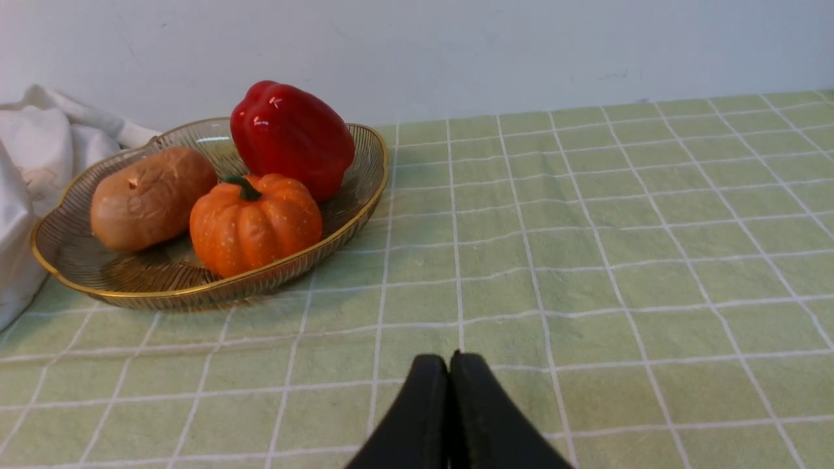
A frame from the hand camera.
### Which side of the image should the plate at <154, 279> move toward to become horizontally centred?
right

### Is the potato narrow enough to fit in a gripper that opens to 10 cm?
yes

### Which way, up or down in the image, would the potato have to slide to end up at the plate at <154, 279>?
down

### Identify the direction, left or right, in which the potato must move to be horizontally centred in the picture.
right

